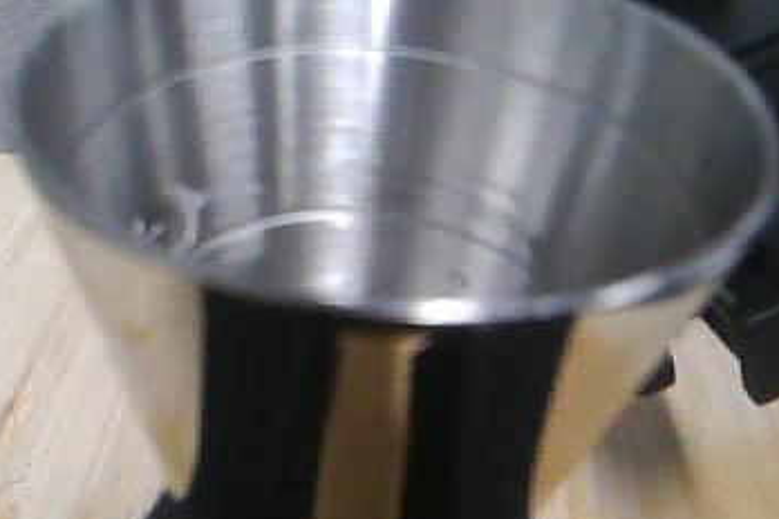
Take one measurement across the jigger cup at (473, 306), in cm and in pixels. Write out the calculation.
True span: about 4.0 cm
Opposite edges: (140, 419), (770, 207)
Apparent span = sqrt((770 - 140)^2 + (419 - 207)^2) = 665 px
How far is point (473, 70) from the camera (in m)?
0.089
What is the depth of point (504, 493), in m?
0.065
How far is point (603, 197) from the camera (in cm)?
8.4
